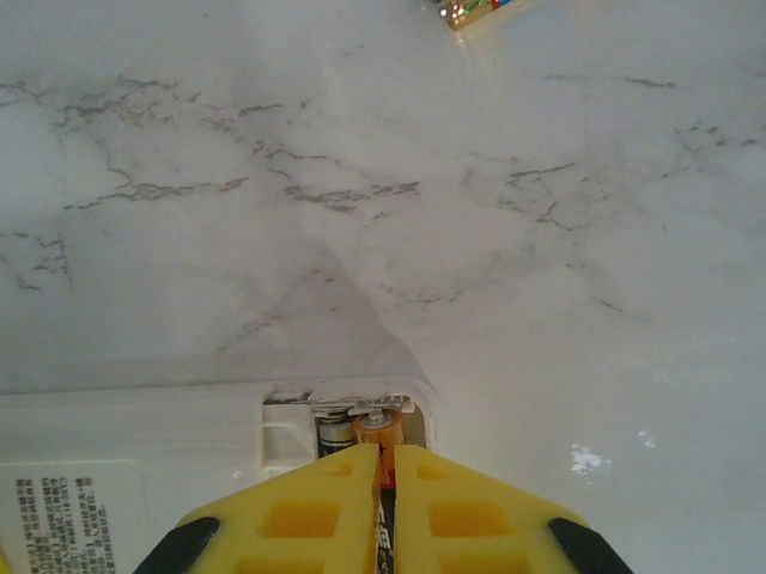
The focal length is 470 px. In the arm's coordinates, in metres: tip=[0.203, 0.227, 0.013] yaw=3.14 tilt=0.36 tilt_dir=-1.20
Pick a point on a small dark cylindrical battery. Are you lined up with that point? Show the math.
Small dark cylindrical battery: at (380, 426)
Going straight down, the gripper lands at: (391, 454)
Offset right in the picture ~ -0.002 m
Offset up in the picture ~ 0.008 m
Picture right, in the arm's axes = (cos(yaw), sin(yaw)) = (cos(3.14), sin(3.14)) = (-1.000, 0.002)
Picture up, in the arm's axes = (-sin(yaw), cos(yaw)) = (-0.002, -1.000)
Move = offset right * picture right + offset up * picture up = -0.002 * (-1.000, 0.002) + 0.008 * (-0.002, -1.000) = (0.002, -0.008) m
New position = tip + move = (0.203, 0.227) + (0.002, -0.008) = (0.205, 0.219) m
Distance to move = sqrt(0.002**2 + (-0.008)**2) = 0.008 m
Lined up (within 0.02 m)? 0.008 < 0.02, so yes
